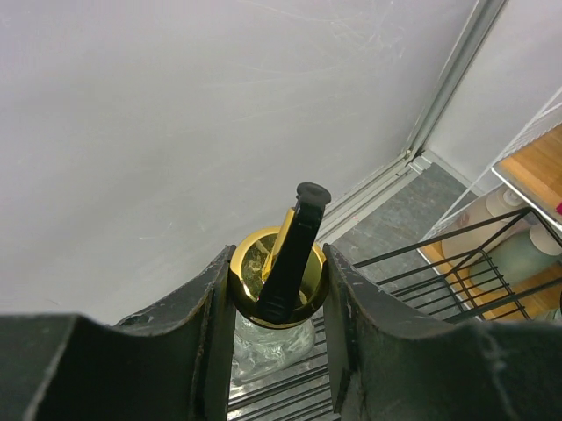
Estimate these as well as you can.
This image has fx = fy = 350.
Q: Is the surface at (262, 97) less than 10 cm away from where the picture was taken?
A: No
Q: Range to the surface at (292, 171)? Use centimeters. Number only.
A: 50.0
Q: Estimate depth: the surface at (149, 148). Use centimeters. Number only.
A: 29.6
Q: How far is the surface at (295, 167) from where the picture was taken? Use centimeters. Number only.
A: 49.8
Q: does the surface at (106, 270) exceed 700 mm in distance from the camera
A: No
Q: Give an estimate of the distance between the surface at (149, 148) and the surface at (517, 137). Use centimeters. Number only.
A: 37.8
